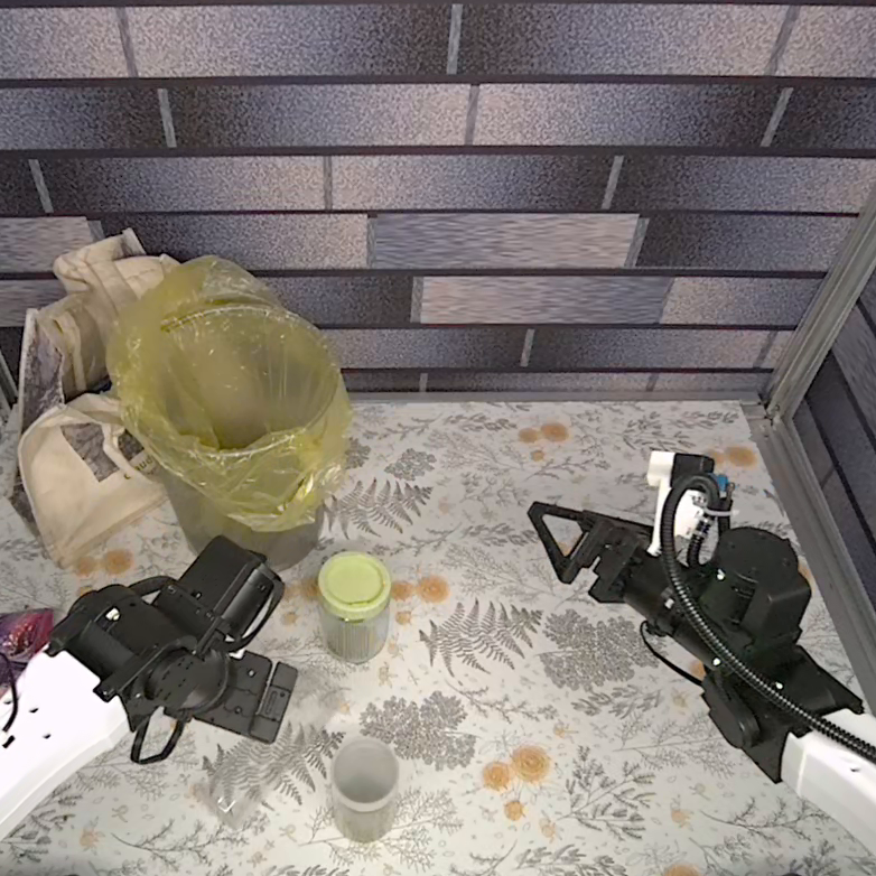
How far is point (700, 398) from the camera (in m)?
1.26
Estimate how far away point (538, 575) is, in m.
1.04
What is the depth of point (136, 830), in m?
0.84
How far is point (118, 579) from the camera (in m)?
1.03
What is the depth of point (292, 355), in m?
0.98
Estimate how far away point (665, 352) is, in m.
1.22
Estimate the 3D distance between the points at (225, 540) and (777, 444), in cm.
97.3
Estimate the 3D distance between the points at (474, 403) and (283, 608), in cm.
44.6
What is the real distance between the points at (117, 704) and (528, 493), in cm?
75.0
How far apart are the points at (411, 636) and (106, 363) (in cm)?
47.5
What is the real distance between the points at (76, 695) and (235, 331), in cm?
57.3
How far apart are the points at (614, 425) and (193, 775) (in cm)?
76.1
